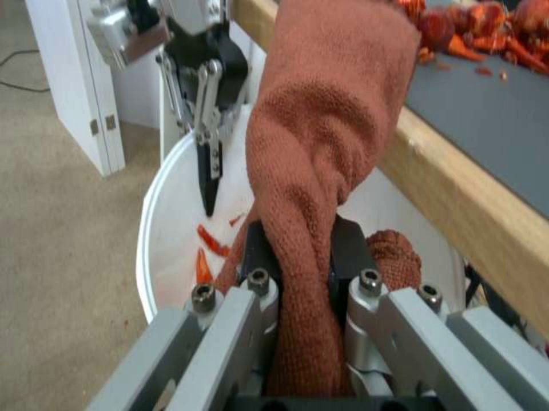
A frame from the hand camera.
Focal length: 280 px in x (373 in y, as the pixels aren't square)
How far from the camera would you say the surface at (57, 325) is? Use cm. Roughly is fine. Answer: 80cm.
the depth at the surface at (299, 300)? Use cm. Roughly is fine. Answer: 9cm.
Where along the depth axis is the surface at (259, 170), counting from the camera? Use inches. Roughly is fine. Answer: 4in.
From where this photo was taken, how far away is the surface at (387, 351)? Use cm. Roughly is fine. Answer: 8cm.
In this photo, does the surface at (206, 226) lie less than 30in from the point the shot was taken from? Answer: Yes.
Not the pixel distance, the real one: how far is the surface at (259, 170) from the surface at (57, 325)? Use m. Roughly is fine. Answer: 0.97m.
